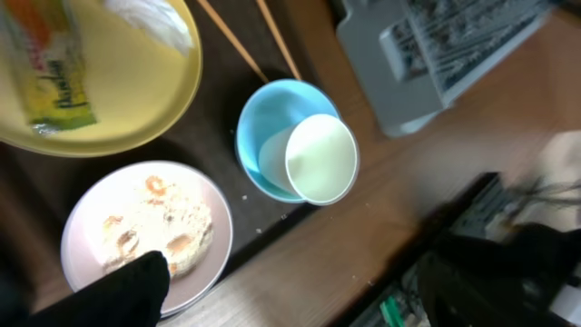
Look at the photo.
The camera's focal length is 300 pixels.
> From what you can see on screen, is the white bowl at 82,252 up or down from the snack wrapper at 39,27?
Down
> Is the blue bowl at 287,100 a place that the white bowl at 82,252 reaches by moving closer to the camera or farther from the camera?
Farther
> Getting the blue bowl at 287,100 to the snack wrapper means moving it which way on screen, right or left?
Left
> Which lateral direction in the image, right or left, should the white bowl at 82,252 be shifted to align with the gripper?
Right
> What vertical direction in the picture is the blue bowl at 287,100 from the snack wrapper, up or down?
Down
